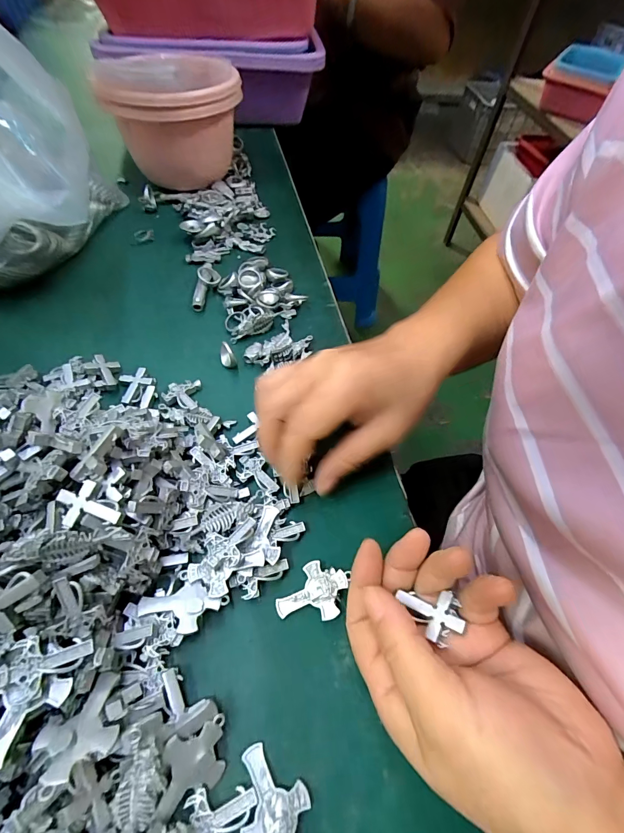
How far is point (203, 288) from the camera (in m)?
0.35
